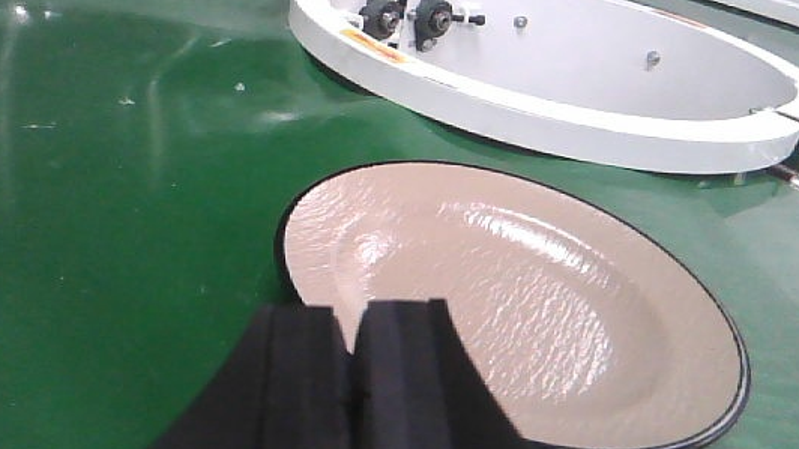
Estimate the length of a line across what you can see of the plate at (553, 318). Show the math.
Physical size ≈ 21.7 cm
Opposite edges: (313, 187), (736, 418)
Apparent size = √((736 − 313)² + (418 − 187)²) = 482 px
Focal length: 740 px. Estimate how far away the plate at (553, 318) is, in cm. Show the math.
Distance = focal length × physical size / apparent size = 740 × 21.7 / 482 = 33.3 cm
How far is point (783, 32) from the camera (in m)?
1.382
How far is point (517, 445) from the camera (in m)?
0.087
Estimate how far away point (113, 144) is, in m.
0.499
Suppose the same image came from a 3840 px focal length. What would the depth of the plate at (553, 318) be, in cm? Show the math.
Distance = focal length × physical size / apparent size = 3840 × 21.7 / 482 = 172.9 cm
